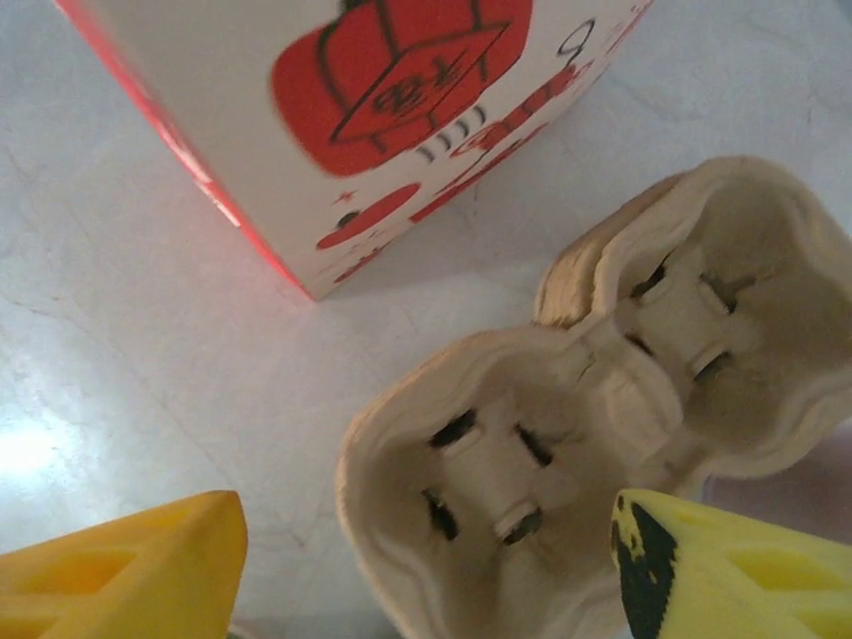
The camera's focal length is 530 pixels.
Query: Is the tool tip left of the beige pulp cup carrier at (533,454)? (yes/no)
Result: Yes.
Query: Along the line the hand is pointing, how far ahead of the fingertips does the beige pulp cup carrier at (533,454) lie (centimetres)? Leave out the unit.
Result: 9.9
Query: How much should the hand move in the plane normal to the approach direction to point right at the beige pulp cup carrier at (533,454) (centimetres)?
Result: 4.4 right / 6.9 down
